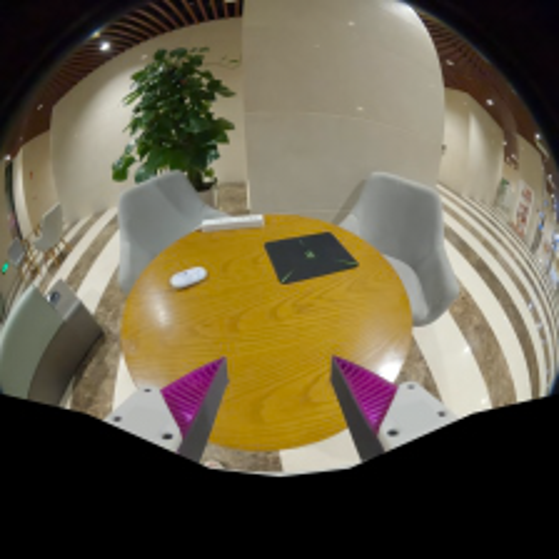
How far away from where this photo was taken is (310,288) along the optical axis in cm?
56.3

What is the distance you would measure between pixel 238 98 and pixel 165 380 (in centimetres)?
355.8

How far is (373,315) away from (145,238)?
49.54 inches

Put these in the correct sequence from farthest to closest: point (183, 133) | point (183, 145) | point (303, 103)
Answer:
point (183, 145) → point (183, 133) → point (303, 103)

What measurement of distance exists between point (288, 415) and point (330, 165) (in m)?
1.224

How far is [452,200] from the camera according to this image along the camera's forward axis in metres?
4.308

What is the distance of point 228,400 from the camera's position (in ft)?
1.151

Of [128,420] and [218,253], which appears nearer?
[128,420]

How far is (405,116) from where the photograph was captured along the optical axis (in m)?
0.893

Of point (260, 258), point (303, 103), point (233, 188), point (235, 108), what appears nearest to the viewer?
point (260, 258)

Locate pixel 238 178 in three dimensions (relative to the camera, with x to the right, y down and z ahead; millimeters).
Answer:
(-694, -1675, 3339)

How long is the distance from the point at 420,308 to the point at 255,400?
0.932 metres

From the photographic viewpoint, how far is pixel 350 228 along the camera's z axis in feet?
3.593

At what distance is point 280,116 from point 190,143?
0.850 metres

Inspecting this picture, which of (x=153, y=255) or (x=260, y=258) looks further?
(x=153, y=255)

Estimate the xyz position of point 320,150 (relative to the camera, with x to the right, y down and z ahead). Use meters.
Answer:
(0.226, -0.710, 1.052)

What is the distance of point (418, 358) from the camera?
1283 mm

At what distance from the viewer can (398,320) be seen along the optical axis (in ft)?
1.563

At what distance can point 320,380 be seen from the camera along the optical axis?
0.382 meters

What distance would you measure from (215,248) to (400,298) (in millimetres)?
586

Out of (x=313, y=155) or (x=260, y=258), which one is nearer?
(x=260, y=258)

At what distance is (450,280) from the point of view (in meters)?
0.794

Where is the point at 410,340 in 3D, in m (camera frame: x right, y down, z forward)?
(0.306, 0.145, 0.431)
